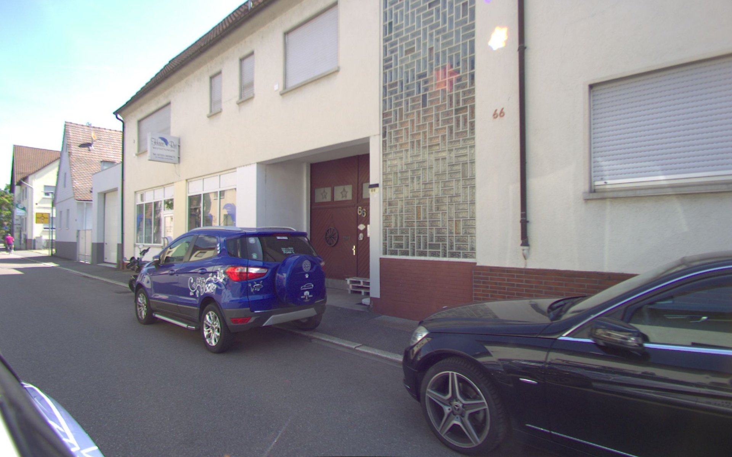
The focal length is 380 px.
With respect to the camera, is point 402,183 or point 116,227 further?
point 116,227

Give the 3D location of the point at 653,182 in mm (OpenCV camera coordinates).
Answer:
(3432, -502, 4454)

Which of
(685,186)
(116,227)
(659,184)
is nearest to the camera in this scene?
(685,186)

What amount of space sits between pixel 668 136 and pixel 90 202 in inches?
1135

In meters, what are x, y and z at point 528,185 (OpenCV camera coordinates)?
(2.30, -0.56, 5.20)

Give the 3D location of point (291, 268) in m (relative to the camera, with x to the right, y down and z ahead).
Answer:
(-0.86, 0.50, 4.80)

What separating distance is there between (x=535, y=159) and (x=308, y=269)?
11.2ft

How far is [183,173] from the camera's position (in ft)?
42.4

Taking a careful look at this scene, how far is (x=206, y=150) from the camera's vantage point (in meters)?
11.9

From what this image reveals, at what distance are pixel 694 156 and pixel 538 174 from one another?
1608mm

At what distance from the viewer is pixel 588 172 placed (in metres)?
4.80

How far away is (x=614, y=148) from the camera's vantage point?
184 inches

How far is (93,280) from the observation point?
13941mm

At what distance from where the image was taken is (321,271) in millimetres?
5161

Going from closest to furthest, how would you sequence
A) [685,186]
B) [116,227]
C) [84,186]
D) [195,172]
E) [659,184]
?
[685,186] < [659,184] < [195,172] < [116,227] < [84,186]

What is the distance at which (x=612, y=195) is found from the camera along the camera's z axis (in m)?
4.61

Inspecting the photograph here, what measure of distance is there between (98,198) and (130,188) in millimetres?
5112

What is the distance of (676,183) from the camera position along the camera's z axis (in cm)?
416

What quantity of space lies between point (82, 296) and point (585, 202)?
11317 mm

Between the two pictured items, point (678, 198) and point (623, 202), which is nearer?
point (678, 198)

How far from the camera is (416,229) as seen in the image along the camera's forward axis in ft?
22.0

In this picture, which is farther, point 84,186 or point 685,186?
point 84,186

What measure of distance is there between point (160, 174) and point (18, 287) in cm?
545
